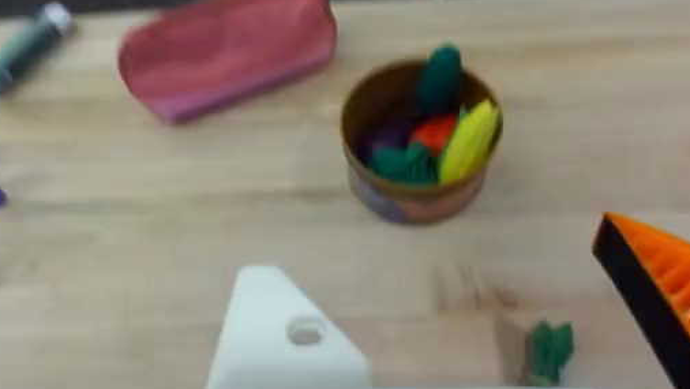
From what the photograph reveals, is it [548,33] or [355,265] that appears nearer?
[355,265]

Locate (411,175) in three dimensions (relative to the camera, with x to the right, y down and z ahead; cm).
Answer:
(5.8, -1.7, 43.3)

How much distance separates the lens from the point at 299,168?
1.717 feet

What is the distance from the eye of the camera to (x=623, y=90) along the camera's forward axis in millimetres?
534

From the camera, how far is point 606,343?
416mm

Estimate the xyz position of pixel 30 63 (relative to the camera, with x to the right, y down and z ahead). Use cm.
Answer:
(-37.5, -15.6, 61.8)

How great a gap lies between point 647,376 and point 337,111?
15.34 inches

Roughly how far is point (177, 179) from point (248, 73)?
13.8 centimetres

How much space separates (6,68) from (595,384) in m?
0.703

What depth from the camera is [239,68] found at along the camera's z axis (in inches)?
21.62

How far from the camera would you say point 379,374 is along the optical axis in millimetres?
423

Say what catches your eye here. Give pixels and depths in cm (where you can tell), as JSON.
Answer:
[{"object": "bucket", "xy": [420, 139], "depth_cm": 45.1}, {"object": "bare white holder", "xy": [278, 358]}]

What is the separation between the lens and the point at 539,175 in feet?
1.623

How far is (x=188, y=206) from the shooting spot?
0.512 m

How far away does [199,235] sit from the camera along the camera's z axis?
0.497 m

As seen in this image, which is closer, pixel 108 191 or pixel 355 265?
pixel 355 265

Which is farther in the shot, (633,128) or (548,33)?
(548,33)

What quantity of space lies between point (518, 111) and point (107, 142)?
0.450 m
